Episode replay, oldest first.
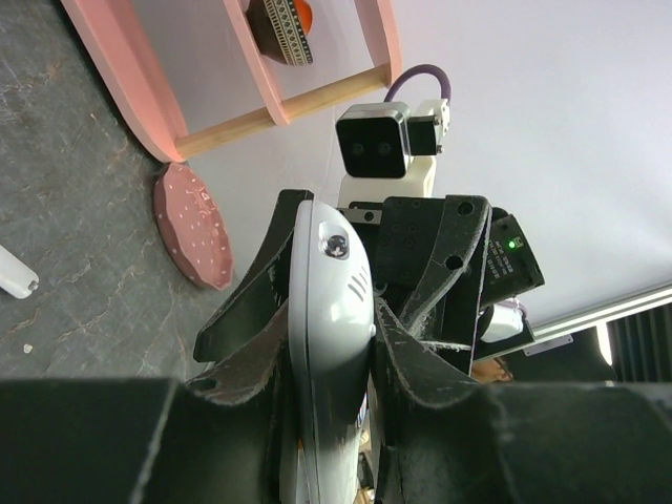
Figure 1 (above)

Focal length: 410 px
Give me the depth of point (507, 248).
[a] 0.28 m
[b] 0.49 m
a
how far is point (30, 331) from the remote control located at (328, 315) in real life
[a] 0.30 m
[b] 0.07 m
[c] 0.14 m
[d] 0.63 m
a
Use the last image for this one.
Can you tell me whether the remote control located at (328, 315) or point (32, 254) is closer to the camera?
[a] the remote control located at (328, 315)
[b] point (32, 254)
a
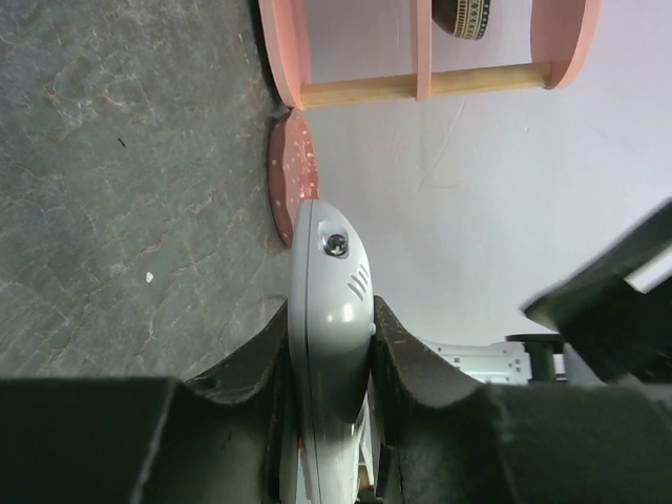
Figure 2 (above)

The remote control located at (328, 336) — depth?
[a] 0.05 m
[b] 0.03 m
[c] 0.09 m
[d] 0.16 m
c
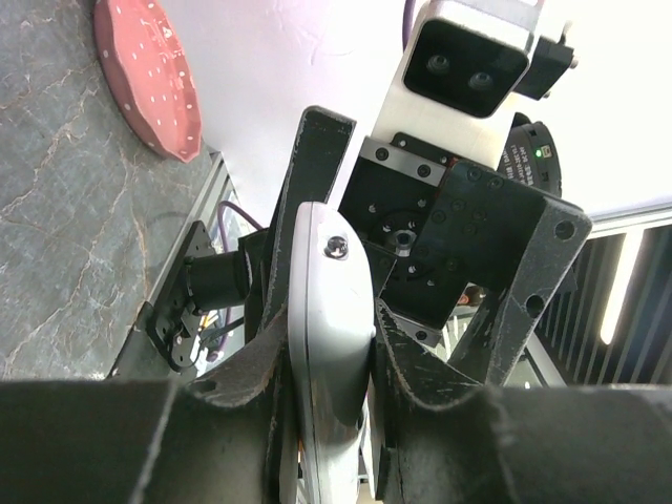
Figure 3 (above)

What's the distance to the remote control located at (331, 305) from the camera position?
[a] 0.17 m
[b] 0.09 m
b
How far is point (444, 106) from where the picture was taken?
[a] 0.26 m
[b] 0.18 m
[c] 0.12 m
b
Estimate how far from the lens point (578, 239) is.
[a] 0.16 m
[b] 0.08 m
a
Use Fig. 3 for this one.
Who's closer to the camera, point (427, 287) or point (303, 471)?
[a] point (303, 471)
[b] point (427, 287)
a
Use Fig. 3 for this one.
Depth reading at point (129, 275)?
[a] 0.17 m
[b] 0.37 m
b
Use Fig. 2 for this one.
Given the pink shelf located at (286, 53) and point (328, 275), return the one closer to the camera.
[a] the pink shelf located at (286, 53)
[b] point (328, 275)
b
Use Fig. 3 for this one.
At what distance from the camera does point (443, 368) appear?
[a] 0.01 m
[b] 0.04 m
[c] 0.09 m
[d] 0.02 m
c
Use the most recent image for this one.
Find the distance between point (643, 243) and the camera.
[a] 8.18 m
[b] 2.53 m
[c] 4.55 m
b
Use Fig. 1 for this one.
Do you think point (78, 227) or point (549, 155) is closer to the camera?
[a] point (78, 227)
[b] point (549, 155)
a
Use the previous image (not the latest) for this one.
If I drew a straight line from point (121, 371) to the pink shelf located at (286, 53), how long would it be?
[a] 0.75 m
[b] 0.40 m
b
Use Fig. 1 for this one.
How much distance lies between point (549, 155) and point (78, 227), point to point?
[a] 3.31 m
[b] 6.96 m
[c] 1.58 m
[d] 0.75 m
d
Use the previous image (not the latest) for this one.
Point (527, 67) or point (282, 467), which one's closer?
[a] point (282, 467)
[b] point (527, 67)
a
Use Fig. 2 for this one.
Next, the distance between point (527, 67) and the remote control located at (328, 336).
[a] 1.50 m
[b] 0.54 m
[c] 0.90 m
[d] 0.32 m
b
